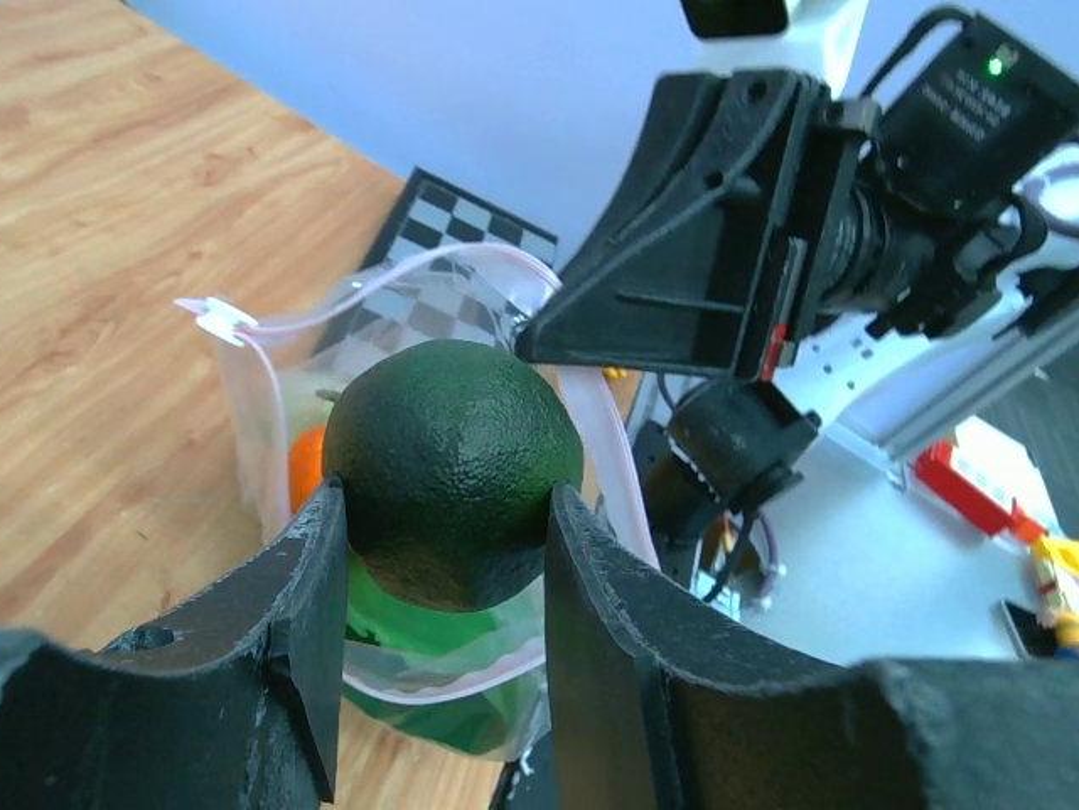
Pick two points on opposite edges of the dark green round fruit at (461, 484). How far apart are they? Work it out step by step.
True size ≈ 5.3 cm
Edges: (396, 353), (516, 593)
Size in pixels = √((516 - 396)² + (593 - 353)²) = 268 px
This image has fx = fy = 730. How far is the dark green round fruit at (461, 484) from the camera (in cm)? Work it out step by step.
Distance = focal length · true size / size in pixels = 730 · 5.3 / 268 = 14.4 cm
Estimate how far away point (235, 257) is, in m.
0.58
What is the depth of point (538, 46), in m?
0.70
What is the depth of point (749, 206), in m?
0.24
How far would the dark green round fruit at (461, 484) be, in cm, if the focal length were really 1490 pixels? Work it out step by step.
Distance = focal length · true size / size in pixels = 1490 · 5.3 / 268 = 29.5 cm
